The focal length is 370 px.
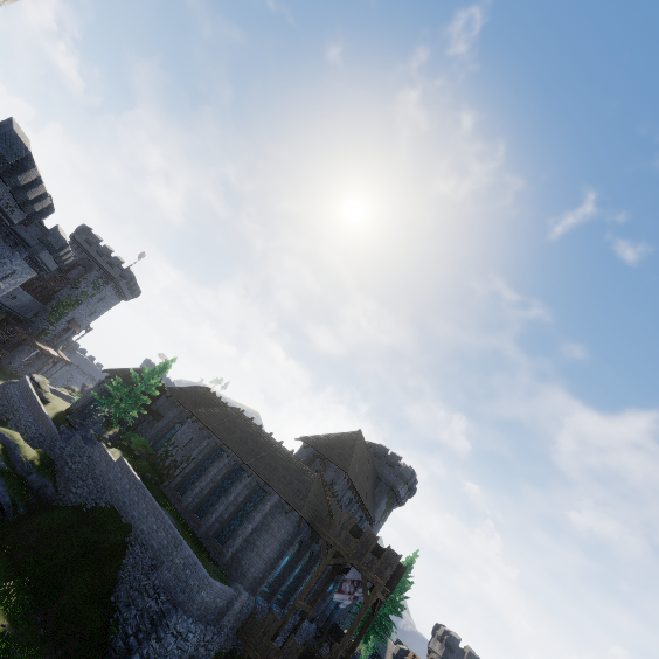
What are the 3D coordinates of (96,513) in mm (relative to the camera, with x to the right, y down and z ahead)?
(-16574, 12981, 26753)

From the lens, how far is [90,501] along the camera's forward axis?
1086 inches

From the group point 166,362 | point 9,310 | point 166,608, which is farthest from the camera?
point 9,310

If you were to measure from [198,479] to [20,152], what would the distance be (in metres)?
25.7

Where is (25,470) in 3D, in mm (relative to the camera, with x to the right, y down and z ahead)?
(-22528, 10336, 27759)

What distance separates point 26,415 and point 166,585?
2426cm

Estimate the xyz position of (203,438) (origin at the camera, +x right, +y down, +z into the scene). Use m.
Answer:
(-11.68, 10.02, 34.75)

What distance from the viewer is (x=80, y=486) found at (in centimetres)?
2874

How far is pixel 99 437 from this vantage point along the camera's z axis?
32104 millimetres

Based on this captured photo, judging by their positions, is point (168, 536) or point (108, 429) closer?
point (168, 536)

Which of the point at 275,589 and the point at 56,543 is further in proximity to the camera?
the point at 275,589

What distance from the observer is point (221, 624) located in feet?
77.5

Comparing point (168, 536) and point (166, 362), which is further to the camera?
point (166, 362)

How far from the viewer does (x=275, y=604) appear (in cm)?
3053

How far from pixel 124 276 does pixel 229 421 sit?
132 ft

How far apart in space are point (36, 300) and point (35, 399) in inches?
914

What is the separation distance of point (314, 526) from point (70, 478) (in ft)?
63.5

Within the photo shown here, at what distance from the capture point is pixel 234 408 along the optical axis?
3808 cm

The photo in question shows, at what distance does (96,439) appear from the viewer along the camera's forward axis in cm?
3228

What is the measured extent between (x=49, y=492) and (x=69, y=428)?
7819mm

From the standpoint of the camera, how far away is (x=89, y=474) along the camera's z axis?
96.4 ft

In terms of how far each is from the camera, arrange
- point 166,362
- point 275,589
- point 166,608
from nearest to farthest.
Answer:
point 166,608 → point 275,589 → point 166,362

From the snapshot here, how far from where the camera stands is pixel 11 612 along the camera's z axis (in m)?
19.0
